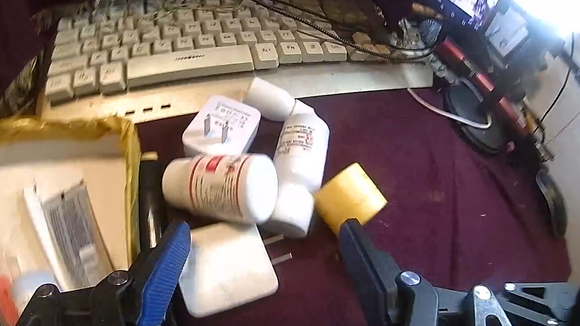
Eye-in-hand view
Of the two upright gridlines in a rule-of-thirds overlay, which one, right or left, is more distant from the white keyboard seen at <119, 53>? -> right
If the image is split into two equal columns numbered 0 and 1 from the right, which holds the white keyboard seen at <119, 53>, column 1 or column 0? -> column 1
